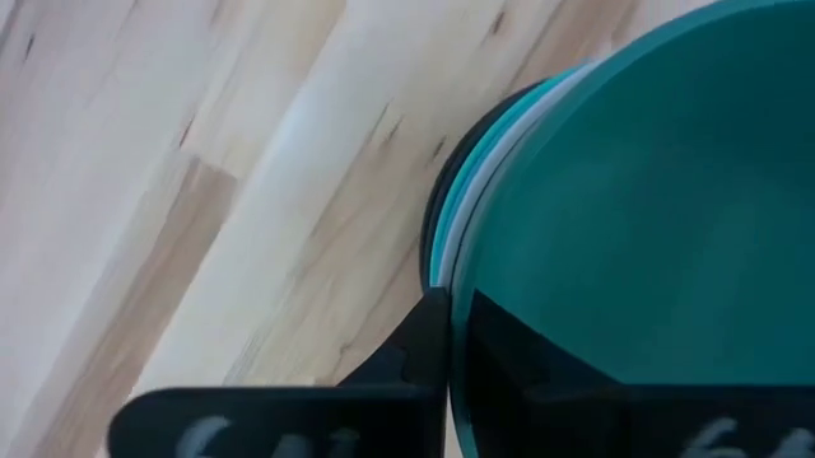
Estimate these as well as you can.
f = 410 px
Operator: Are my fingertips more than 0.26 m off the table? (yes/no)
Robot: no
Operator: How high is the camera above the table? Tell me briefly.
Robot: It's 0.235 m up.
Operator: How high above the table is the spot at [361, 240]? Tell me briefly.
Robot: It's 0.000 m up.
